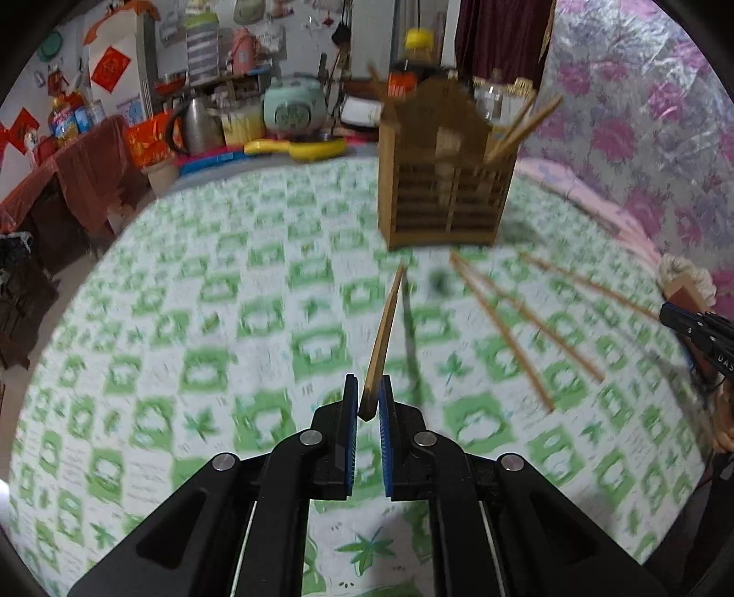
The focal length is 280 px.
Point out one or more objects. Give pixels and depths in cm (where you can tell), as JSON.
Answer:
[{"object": "wooden chopstick", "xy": [385, 330]}, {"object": "yellow pan", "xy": [298, 147], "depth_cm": 58.8}, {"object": "wooden utensil holder", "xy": [443, 183], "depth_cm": 26.8}, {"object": "rice cooker", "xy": [293, 107], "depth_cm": 68.8}, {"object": "kettle", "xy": [194, 121], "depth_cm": 65.9}]

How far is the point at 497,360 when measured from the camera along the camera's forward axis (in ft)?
0.692

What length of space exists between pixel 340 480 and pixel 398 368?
0.142 m

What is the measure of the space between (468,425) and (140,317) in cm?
31.8

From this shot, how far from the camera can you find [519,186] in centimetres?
52.6

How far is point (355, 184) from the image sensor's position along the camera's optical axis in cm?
46.1

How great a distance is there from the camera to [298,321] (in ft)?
0.762

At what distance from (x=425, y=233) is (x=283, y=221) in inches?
7.50

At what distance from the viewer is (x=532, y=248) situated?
0.336 meters

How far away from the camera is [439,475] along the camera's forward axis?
0.062 meters

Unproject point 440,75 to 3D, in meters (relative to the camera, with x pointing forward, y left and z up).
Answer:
(0.233, -0.084, 0.276)

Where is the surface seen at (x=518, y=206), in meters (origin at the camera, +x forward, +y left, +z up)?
(0.436, -0.273, 0.193)

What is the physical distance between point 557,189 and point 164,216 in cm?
83.9

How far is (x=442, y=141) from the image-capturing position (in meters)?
0.267

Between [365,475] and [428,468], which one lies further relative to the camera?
[365,475]

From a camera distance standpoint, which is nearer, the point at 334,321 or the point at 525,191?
the point at 334,321

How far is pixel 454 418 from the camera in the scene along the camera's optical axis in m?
0.176

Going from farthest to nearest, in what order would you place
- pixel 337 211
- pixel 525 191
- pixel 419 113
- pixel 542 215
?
pixel 525 191, pixel 542 215, pixel 337 211, pixel 419 113
